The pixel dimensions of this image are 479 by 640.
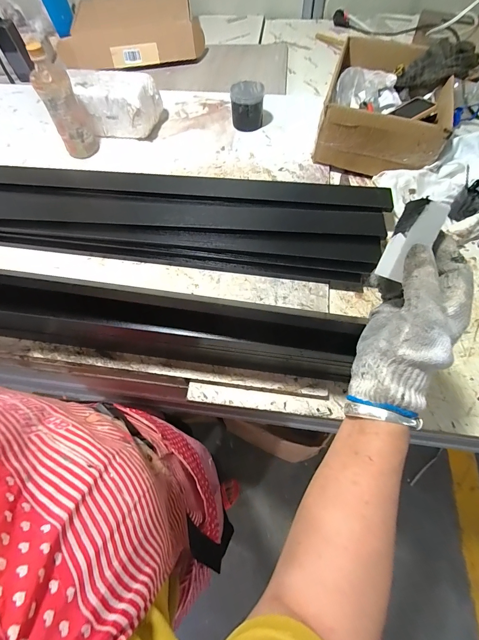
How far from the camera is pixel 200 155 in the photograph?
70.3 centimetres

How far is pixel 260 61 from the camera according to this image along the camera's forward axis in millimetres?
900

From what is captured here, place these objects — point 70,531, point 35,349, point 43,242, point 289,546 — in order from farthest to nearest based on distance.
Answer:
point 43,242
point 35,349
point 289,546
point 70,531

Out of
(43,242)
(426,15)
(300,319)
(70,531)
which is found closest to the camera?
(70,531)

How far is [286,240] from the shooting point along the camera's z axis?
515mm

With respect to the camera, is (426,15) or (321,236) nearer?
(321,236)

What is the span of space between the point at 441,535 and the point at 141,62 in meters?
1.838

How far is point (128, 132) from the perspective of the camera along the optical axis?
73.1 cm

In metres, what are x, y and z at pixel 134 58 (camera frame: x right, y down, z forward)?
(-0.325, -0.808, 0.900)

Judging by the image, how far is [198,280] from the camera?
21.13 inches

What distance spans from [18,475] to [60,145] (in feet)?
2.918

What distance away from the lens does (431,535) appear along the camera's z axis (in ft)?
3.324

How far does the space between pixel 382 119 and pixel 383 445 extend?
1.956 ft

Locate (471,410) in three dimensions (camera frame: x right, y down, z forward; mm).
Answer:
(337, 132, 424)

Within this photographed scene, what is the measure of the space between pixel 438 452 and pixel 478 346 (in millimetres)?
900

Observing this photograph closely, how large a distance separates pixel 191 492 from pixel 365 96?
31.85 inches

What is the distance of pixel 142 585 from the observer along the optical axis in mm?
169

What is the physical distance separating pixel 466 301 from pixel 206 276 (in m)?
0.393

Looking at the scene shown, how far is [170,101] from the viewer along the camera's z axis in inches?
32.03

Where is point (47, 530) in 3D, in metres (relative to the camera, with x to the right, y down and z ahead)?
(-0.102, 0.112, 0.155)

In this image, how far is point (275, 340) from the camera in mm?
348

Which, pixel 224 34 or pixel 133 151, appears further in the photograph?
pixel 224 34
